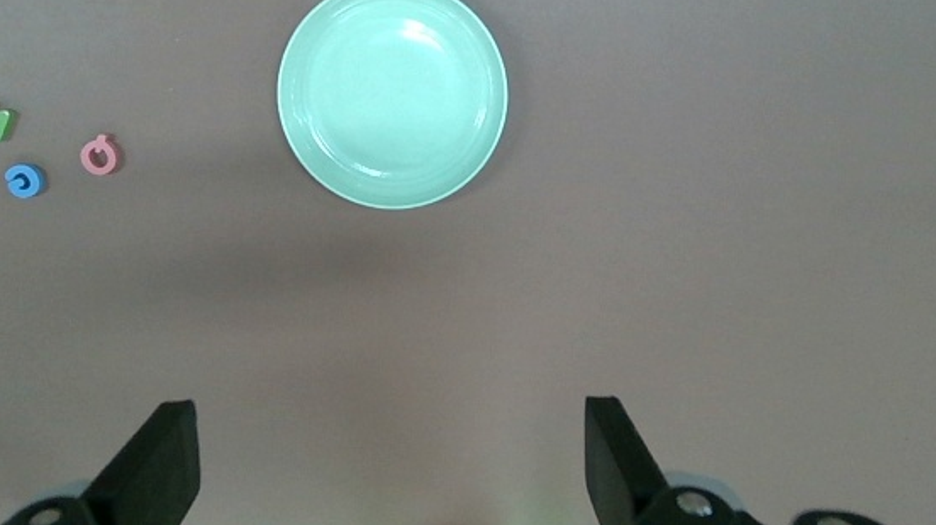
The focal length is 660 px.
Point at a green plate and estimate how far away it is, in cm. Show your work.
Pixel: (390, 88)
Endpoints: (278, 93), (506, 93)
Size in pixels = 506 - 278 = 228 px
Real size ≈ 19.6 cm
Depth = focal length * real size / size in pixels = 660 * 19.6 / 228 = 56.7 cm
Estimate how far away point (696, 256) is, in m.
0.612
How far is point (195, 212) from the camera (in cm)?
61.4
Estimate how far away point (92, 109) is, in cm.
59.6
